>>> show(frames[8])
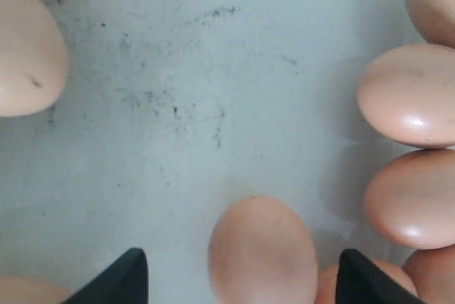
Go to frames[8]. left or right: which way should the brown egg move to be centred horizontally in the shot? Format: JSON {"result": "left"}
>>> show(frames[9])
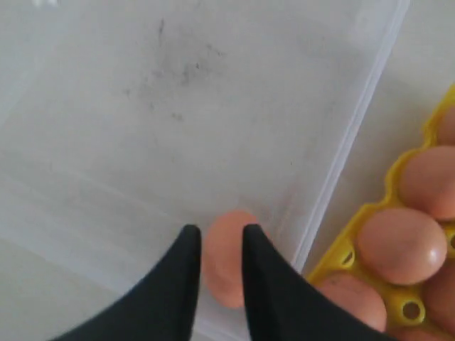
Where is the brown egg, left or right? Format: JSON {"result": "right"}
